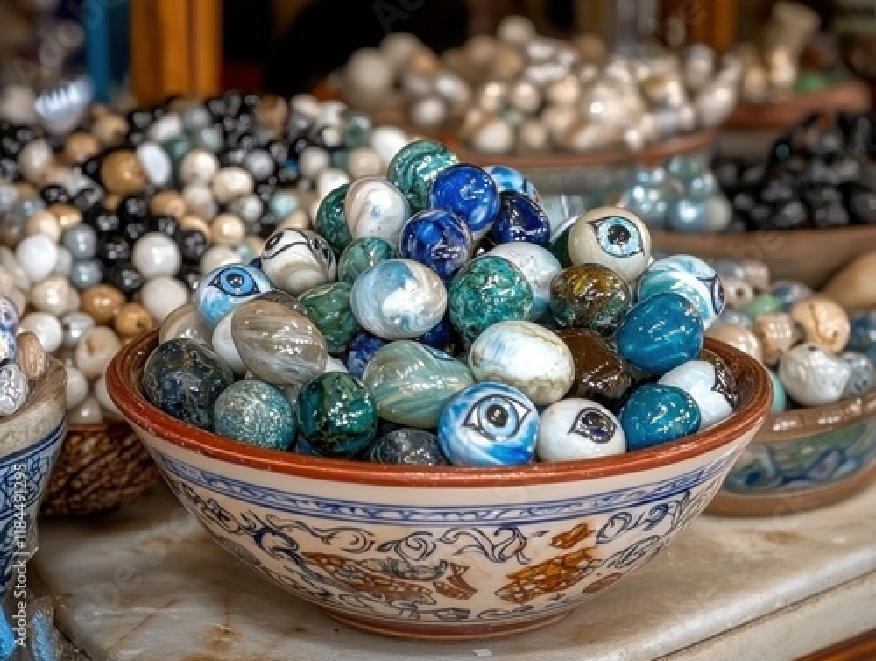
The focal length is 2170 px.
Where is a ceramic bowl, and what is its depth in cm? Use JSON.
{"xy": [438, 516], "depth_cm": 75.2}
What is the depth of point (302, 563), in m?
0.785
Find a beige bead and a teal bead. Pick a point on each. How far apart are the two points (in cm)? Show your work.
Beige bead: pixel (822, 321), depth ~ 101.5 cm
Teal bead: pixel (414, 383), depth ~ 77.9 cm
Offset across the image ~ 18.9 cm
Depth offset = 101.5 - 77.9 = 23.6 cm
Distance = sqrt(offset across the image**2 + depth offset**2) = sqrt(18.9**2 + 23.6**2) = 30.2 cm
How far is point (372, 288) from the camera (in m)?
0.790
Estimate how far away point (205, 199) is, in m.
1.034
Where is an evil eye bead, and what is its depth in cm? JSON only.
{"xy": [489, 426], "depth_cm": 75.8}
